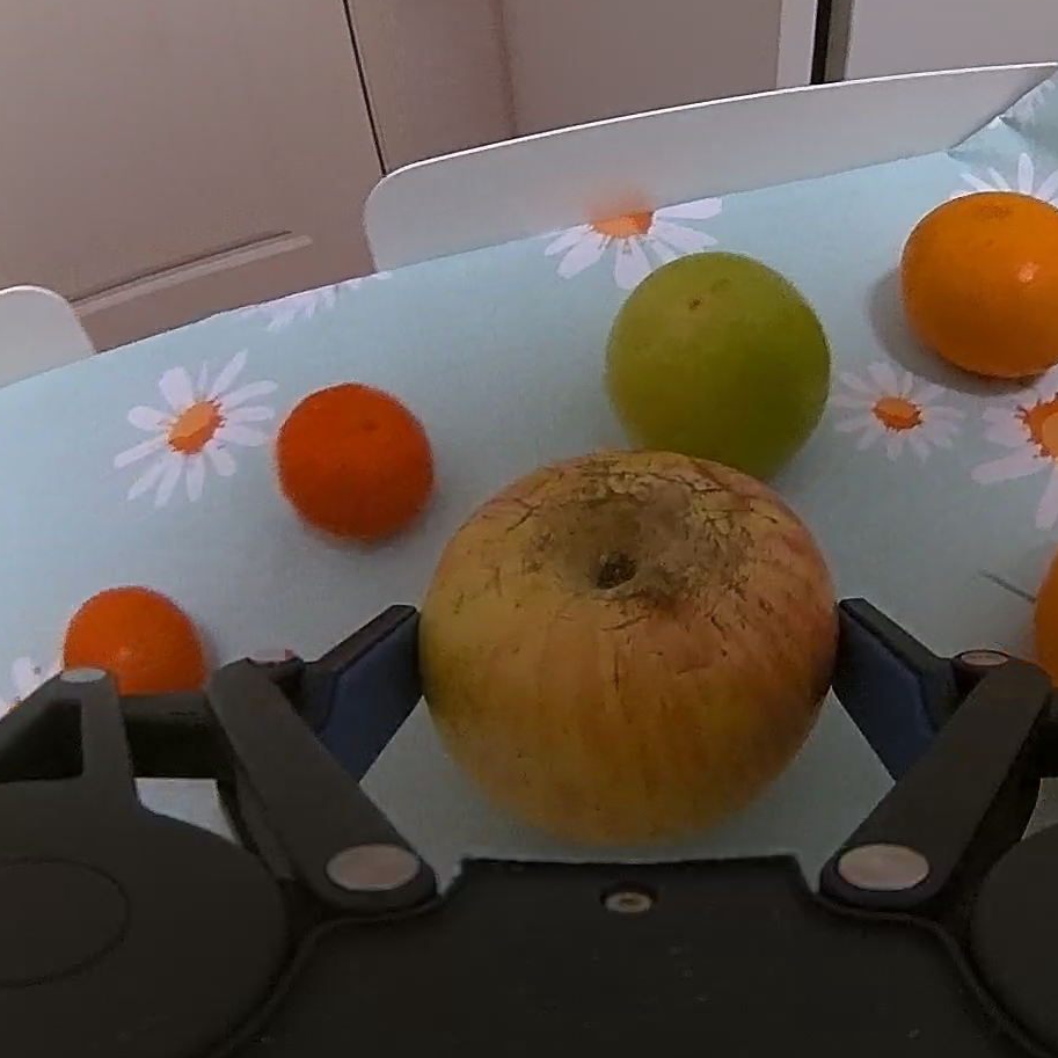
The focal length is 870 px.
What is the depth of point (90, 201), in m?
1.040
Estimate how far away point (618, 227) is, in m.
0.285
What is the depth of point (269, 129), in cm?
107.8
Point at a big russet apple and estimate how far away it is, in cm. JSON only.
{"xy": [626, 641], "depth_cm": 11.7}
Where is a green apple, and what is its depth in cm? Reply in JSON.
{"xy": [717, 365], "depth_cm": 18.8}
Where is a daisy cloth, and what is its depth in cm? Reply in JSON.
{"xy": [58, 457], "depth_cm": 23.1}
